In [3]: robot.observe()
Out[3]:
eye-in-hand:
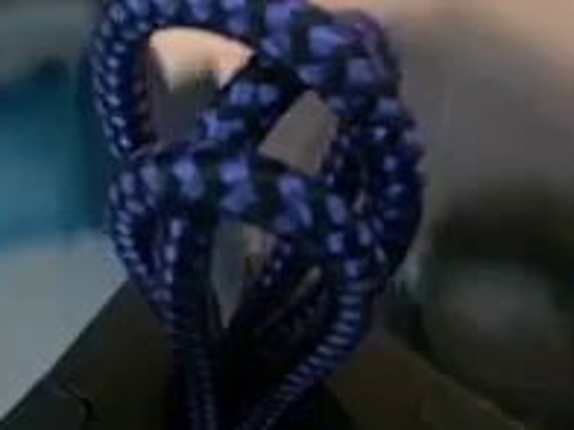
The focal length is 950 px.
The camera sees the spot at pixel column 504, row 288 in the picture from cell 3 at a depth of 31.0 centimetres.
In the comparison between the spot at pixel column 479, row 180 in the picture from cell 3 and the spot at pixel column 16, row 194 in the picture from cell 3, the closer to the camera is the spot at pixel column 479, row 180 in the picture from cell 3.
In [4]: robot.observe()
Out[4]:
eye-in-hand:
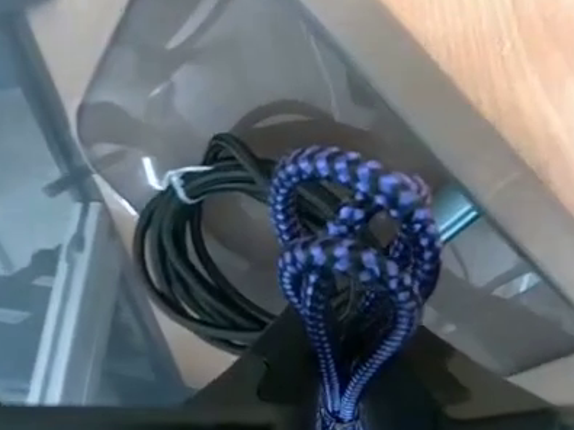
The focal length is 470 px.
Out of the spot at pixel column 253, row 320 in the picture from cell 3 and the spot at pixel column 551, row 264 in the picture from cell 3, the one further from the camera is the spot at pixel column 551, row 264 in the picture from cell 3.
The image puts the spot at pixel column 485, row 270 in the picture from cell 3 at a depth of 31.3 centimetres.
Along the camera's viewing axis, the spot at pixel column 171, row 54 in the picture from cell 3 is 34.5 centimetres out.
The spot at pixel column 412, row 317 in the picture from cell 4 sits 7.7 centimetres from the camera.
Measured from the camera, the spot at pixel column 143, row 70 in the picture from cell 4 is 16.3 centimetres away.
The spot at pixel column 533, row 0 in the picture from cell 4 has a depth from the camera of 10.9 centimetres.
